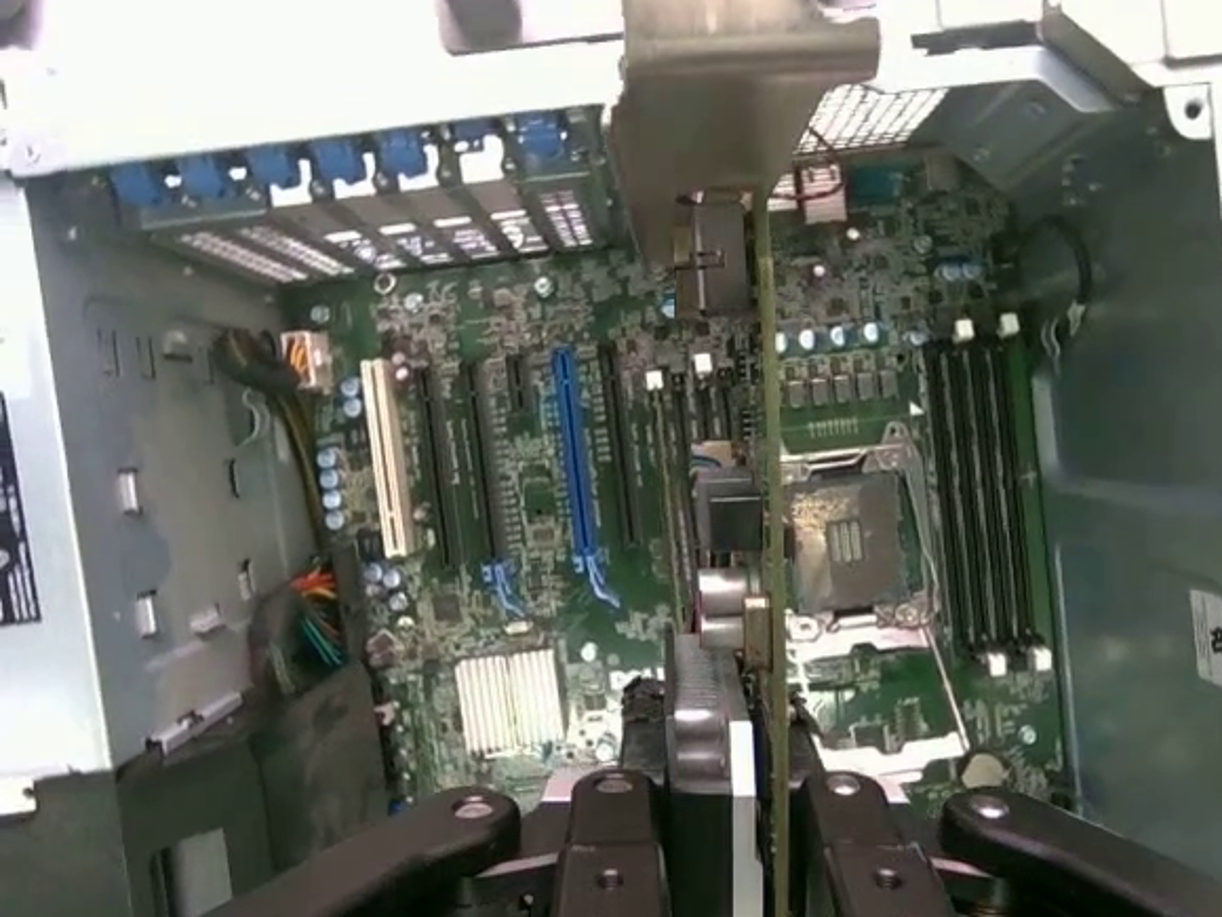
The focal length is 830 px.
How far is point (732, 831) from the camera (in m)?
0.11
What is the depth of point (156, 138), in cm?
21.6
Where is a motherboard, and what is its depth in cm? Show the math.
Pixel: (521, 418)
Edges: (363, 561), (1035, 471)
Size in the image = √((1035 − 363)² + (561 − 471)²) = 678 px
Real size ≈ 30.5 cm
Depth = focal length × real size ÷ size in the image = 830 × 30.5 ÷ 678 = 37.3 cm
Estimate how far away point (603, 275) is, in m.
0.37
